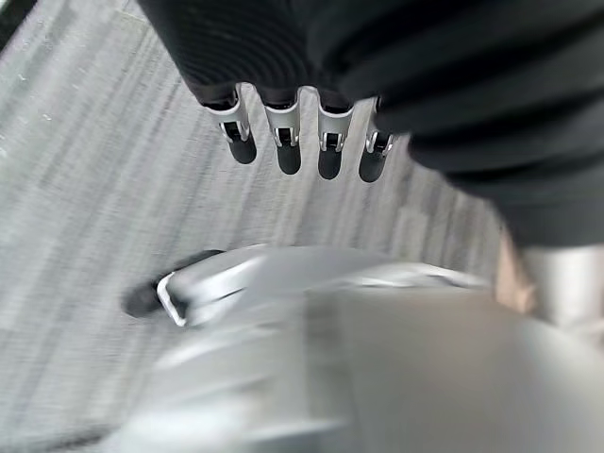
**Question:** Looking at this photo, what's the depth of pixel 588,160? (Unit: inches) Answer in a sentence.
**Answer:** Relative to the camera, pixel 588,160 sits at a depth of 2.5 inches.

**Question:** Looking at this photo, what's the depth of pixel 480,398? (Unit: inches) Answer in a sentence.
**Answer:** Relative to the camera, pixel 480,398 sits at a depth of 4.4 inches.

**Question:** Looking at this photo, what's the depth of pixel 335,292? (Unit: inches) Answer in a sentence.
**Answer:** Relative to the camera, pixel 335,292 sits at a depth of 7.7 inches.

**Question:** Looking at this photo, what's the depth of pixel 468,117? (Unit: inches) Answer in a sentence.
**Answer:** Relative to the camera, pixel 468,117 sits at a depth of 2.8 inches.

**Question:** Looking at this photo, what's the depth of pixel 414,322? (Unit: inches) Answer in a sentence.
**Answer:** Relative to the camera, pixel 414,322 sits at a depth of 6.0 inches.

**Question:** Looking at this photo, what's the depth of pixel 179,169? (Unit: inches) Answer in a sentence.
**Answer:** Relative to the camera, pixel 179,169 sits at a depth of 23.2 inches.

